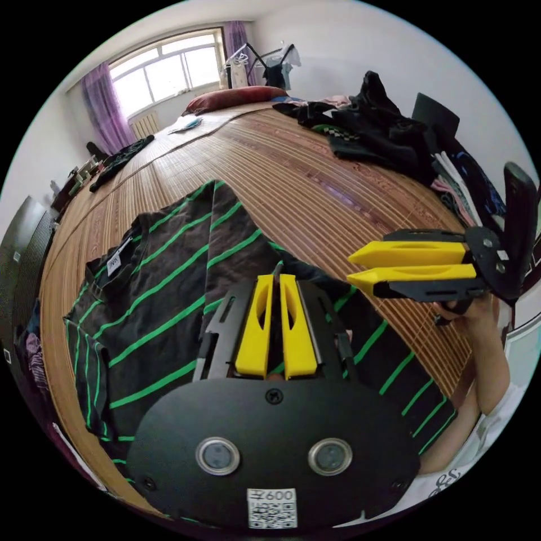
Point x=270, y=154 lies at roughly 15.7 inches from the camera.
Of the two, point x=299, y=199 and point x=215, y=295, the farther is point x=299, y=199.
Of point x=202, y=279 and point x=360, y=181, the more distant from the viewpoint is point x=360, y=181.
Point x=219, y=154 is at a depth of 17.2 inches.
